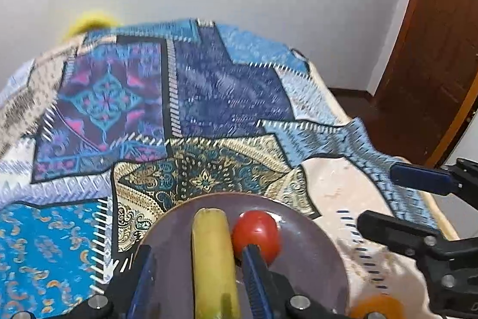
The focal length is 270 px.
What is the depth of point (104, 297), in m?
0.078
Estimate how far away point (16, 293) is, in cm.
18.2
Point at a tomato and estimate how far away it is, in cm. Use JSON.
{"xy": [255, 228], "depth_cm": 22.0}
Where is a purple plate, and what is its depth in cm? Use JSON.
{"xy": [310, 261], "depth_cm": 23.7}
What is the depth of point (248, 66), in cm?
46.7
